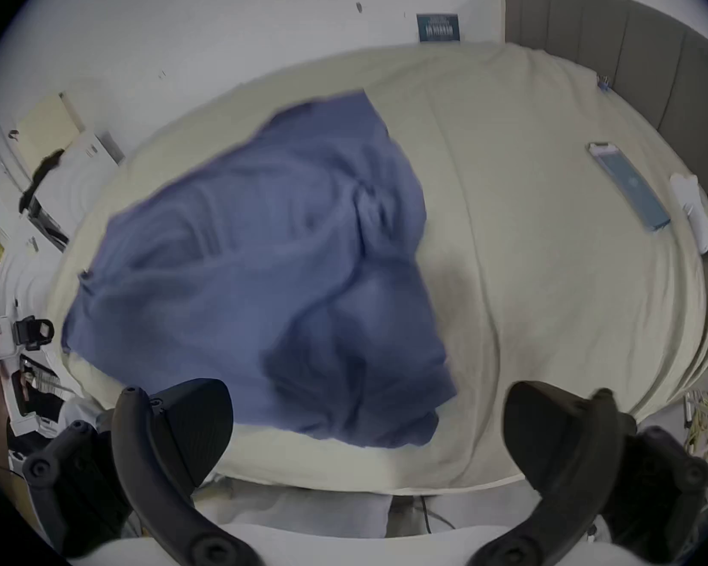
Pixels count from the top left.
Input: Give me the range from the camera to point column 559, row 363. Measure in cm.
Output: 11.6 centimeters.
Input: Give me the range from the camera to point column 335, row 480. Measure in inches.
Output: 5.0 inches.
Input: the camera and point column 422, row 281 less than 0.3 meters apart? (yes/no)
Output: Yes.
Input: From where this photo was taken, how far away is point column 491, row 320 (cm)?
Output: 14.2 centimeters.
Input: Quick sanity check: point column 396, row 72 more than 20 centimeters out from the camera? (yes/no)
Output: Yes.
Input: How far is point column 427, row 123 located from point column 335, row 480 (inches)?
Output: 14.2 inches.
